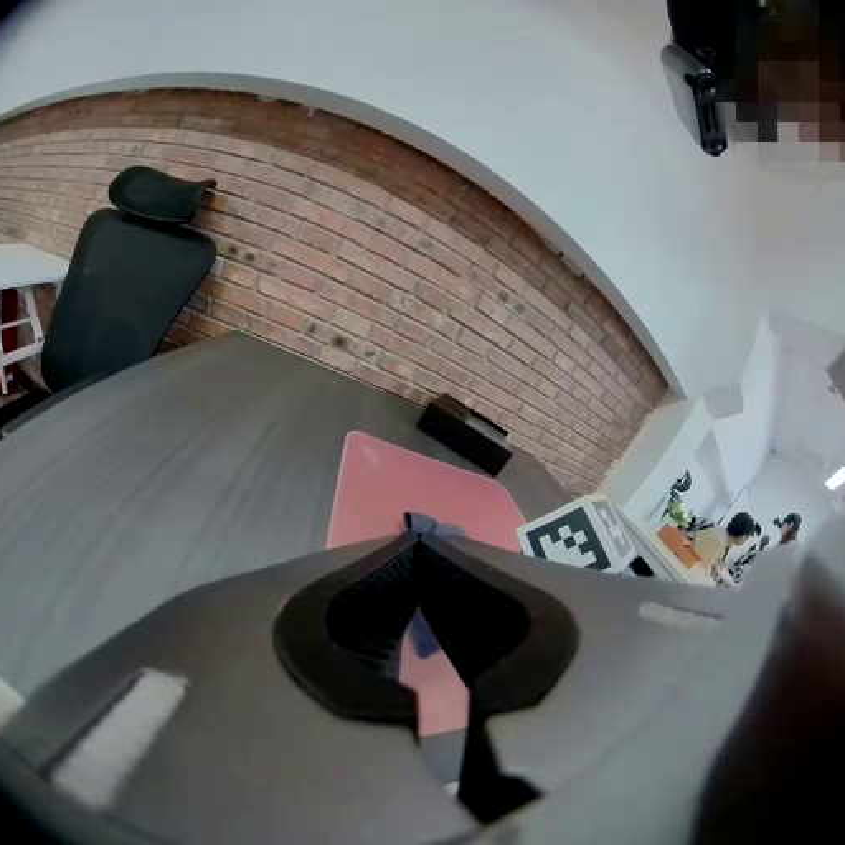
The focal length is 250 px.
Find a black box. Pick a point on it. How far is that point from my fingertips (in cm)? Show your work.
Where the fingertips would meet: pixel (431, 529), depth ≈ 11.0 cm
Black box: pixel (476, 438), depth ≈ 60.9 cm
Ahead = object depth - fingertip depth = 60.9 - 11.0 = 49.9 cm
Right of the fingertips ≈ 14.6 cm
Down from the fingertips ≈ 0.5 cm
Total distance = √(ahead² + right² + down²) = √(49.9² + 14.6² + 0.5²) = 52.0 cm
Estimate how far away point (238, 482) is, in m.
0.245
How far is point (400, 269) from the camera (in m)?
0.637
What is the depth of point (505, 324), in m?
0.747
